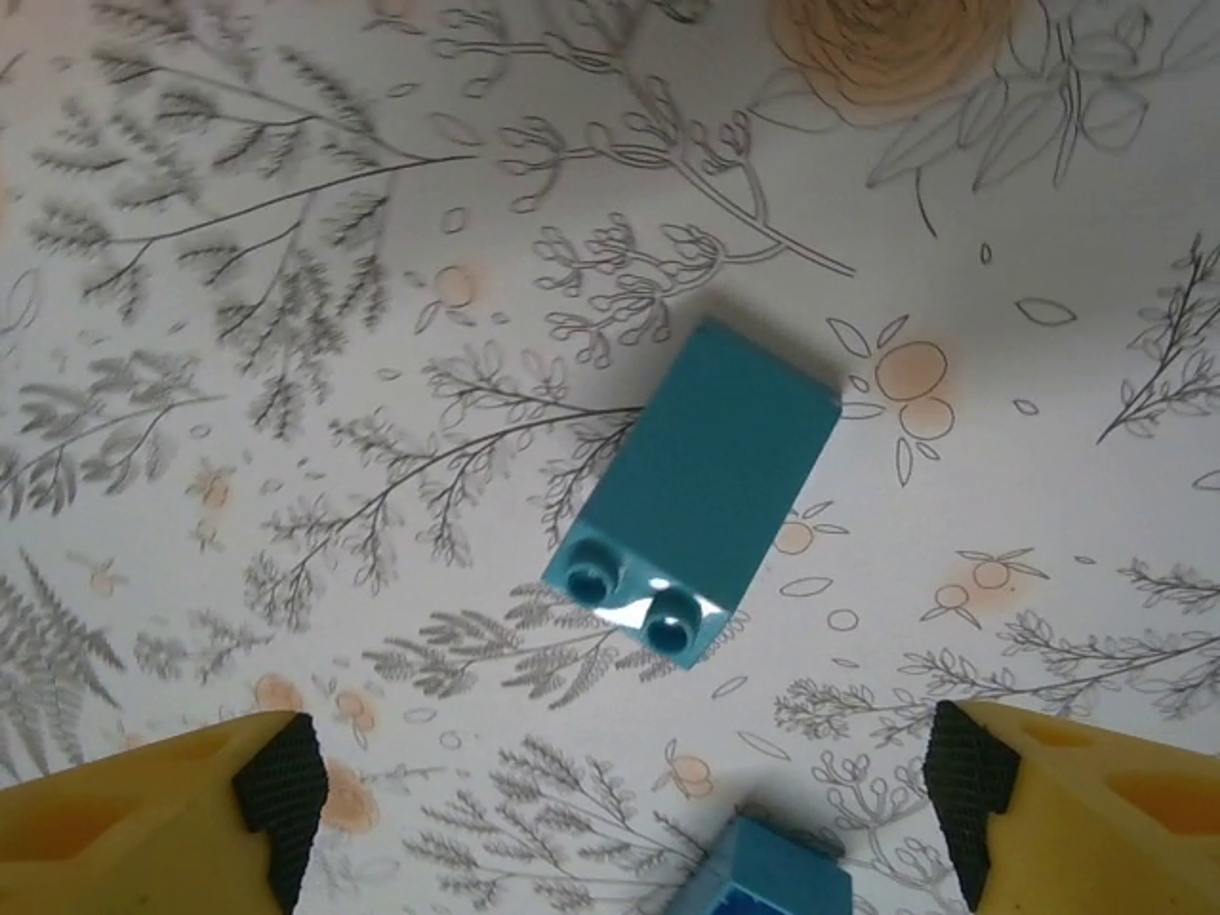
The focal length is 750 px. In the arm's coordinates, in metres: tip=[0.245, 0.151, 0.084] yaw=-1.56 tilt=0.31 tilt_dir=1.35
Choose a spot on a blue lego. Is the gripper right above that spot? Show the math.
Blue lego: pixel (698, 492)
Spot straight below the gripper: (686, 592)
Error right in the picture ≈ -0.001 m
Error up in the picture ≈ 0.014 m
Picture right, in the arm's axes = (cos(yaw), sin(yaw)) = (cos(-1.56), sin(-1.56)) = (0.011, -1.000)
Picture up, in the arm's axes = (-sin(yaw), cos(yaw)) = (1.000, 0.011)
Move = error right * picture right + error up * picture up = -0.001 * (0.011, -1.000) + 0.014 * (1.000, 0.011) = (0.014, 0.001) m
Goal = tip + move = (0.245, 0.151) + (0.014, 0.001) = (0.259, 0.152) m
Length of the move = sqrt(0.014^2 + 0.001^2) = 0.014 m
Lined up (within 0.02 m)? 0.014 < 0.02, so yes
